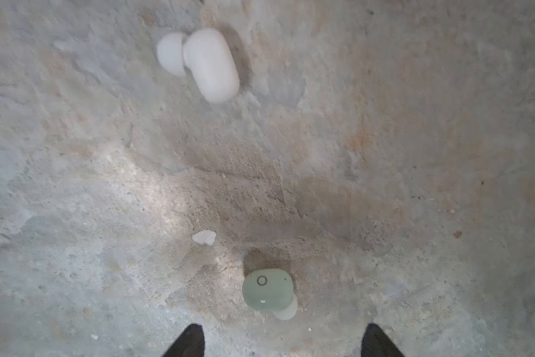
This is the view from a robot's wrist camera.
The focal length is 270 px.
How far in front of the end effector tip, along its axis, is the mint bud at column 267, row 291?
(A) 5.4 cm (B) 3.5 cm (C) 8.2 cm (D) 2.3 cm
D
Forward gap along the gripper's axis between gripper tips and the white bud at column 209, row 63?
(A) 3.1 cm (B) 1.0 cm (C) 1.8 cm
A
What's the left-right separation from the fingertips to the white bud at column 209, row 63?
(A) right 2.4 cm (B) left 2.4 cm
B
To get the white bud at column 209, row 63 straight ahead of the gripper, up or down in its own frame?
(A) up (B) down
A
